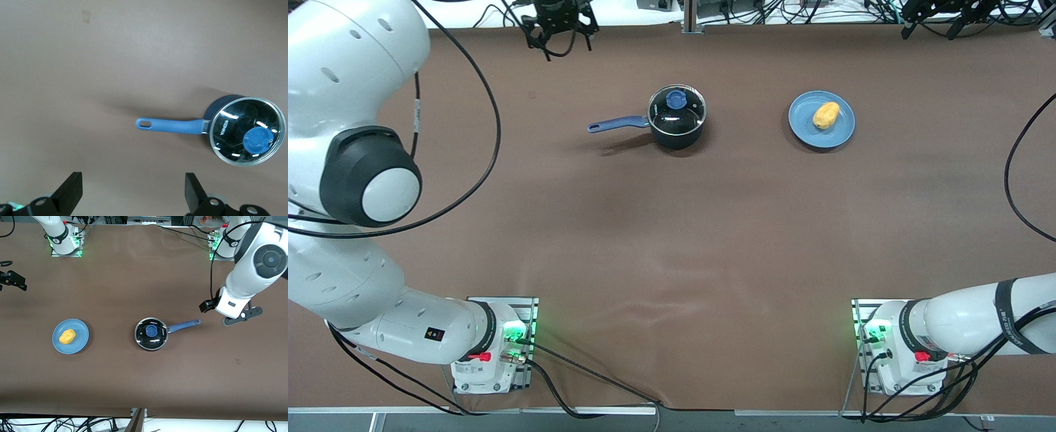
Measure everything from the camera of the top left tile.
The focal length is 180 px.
[INFO] the pot at (245, 131) sideways correction (cm): 24 right
[INFO] forward gap from fingertips along the gripper's axis to the pot at (245, 131) (cm): 23
